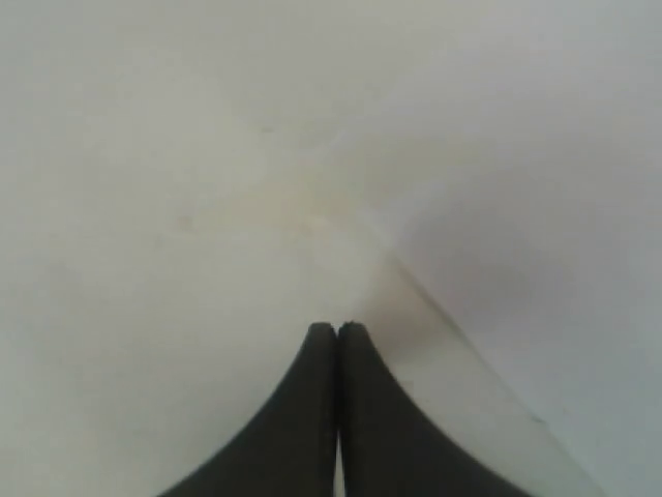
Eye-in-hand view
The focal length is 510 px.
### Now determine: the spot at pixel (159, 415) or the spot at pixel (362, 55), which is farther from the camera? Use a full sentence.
Comparing how far the spot at pixel (159, 415) and the spot at pixel (362, 55) are from the camera, the farther is the spot at pixel (362, 55).

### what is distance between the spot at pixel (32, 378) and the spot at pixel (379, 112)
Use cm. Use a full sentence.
The distance separating the spot at pixel (32, 378) and the spot at pixel (379, 112) is roughly 12.3 centimeters.

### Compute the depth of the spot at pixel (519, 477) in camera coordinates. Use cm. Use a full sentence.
Seen from the camera, the spot at pixel (519, 477) lies at a depth of 13.4 centimeters.

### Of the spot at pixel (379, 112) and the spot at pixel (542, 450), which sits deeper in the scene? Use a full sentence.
Comparing the spot at pixel (379, 112) with the spot at pixel (542, 450), the object at greater depth is the spot at pixel (379, 112).

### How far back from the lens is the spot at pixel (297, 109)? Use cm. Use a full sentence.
Looking through the camera, the spot at pixel (297, 109) is about 15.9 centimeters away.

